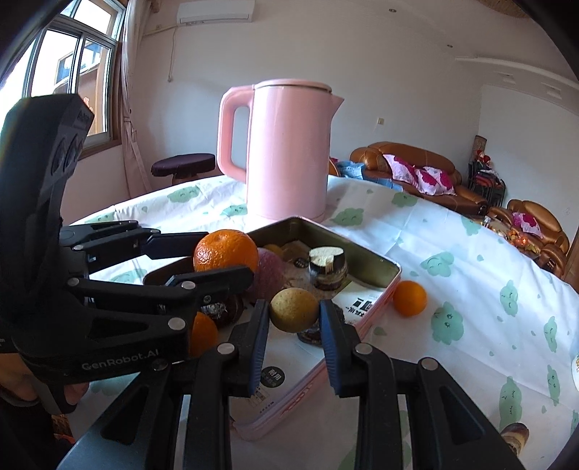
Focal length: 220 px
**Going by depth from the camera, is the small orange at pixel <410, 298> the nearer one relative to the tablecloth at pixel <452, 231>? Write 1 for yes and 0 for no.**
1

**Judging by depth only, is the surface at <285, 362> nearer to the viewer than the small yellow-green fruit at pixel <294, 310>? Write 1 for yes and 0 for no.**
0

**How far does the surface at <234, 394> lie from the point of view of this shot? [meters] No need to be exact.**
0.06 meters, roughly.

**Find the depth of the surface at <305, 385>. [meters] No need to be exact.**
The surface at <305, 385> sits about 0.11 meters away.

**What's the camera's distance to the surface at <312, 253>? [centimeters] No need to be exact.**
About 23 centimeters from the camera.

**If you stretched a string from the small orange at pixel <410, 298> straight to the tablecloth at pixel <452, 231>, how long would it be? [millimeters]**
About 199 millimeters, straight-line.

